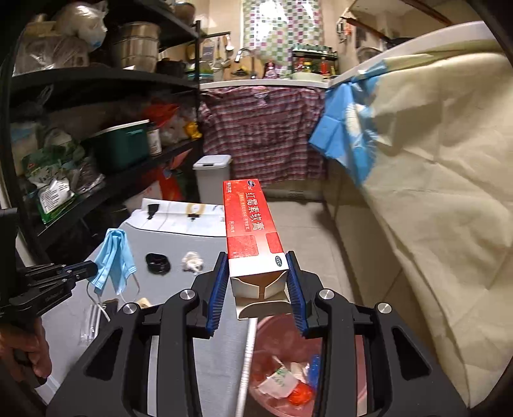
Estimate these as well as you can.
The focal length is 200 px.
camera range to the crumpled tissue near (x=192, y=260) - 0.409 m
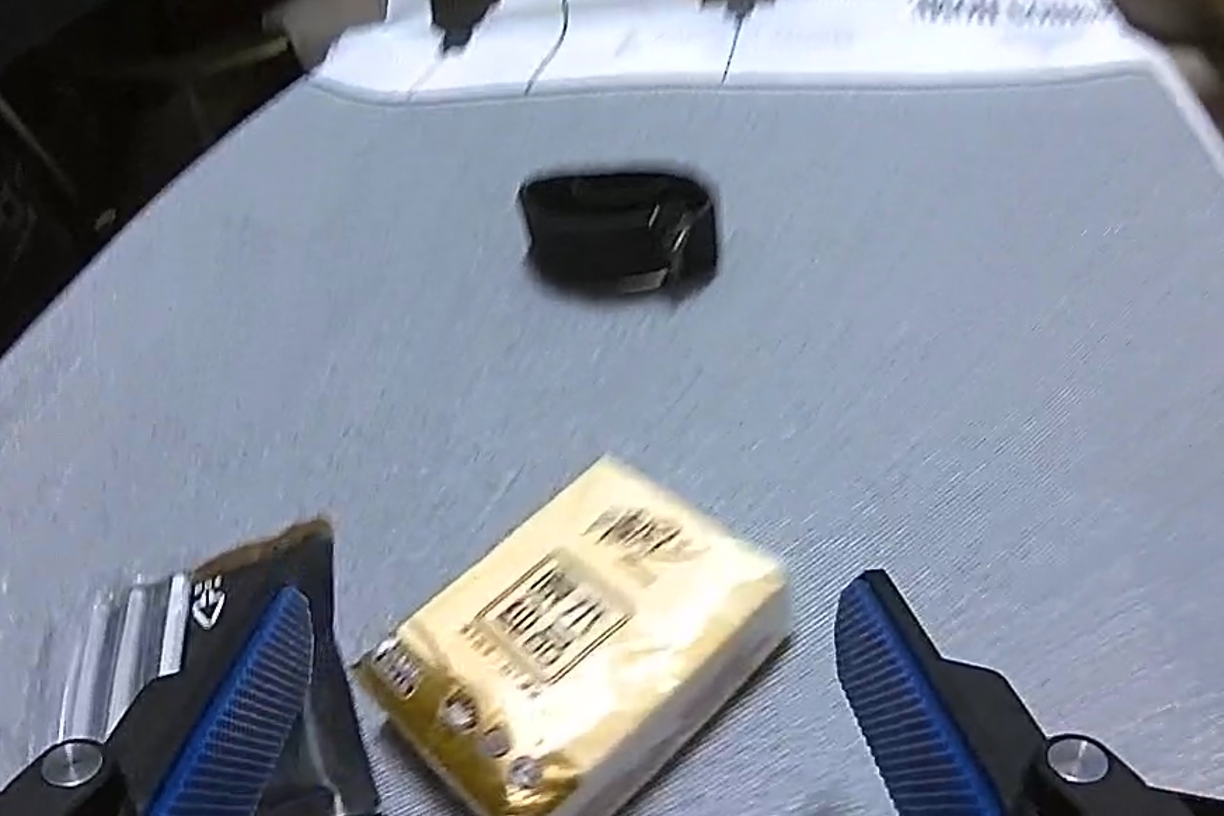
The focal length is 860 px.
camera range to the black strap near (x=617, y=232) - 0.257 m
